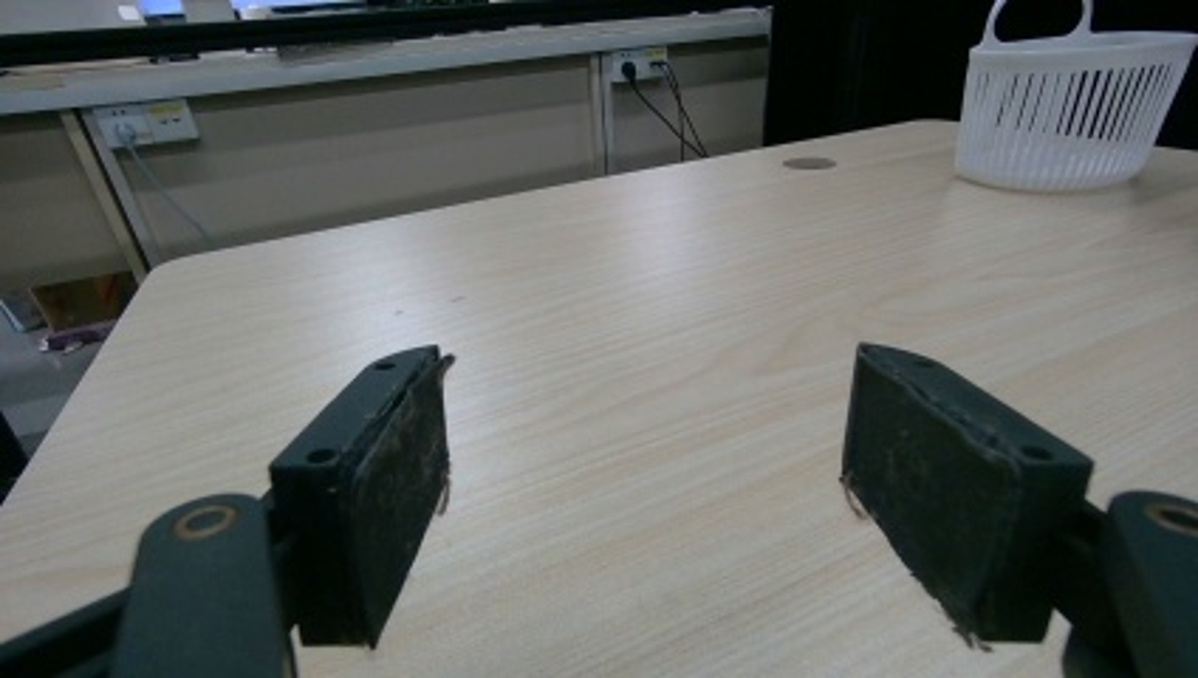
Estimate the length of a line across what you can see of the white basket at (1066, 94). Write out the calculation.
True size ~ 12.7 cm
Edges: (970, 70), (1155, 130)
Size in the image = sqrt((1155 - 970)**2 + (130 - 70)**2) = 194 px
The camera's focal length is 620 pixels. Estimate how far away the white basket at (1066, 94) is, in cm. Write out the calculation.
Distance = focal length * true size / size in the image = 620 * 12.7 / 194 = 40.6 cm
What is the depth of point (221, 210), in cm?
141.0
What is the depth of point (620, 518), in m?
0.198
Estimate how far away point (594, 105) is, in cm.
168.0
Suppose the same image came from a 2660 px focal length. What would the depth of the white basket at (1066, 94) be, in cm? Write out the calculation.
Distance = focal length * true size / size in the image = 2660 * 12.7 / 194 = 174.1 cm
